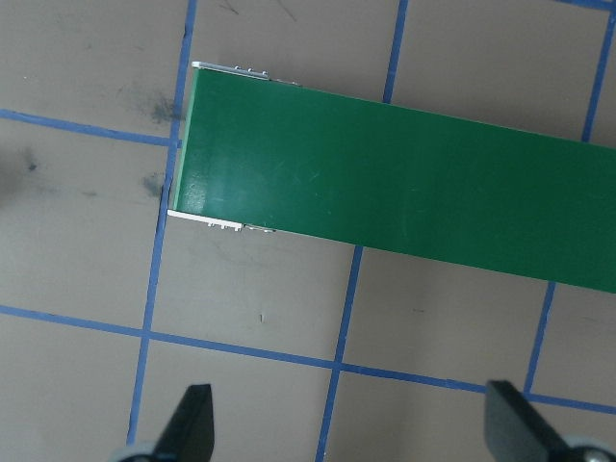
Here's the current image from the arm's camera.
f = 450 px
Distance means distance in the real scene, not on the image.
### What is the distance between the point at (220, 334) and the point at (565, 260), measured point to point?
400 mm

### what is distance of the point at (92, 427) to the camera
563 mm

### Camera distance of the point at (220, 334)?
551 mm

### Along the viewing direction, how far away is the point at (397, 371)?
553 mm

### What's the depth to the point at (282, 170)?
461 mm

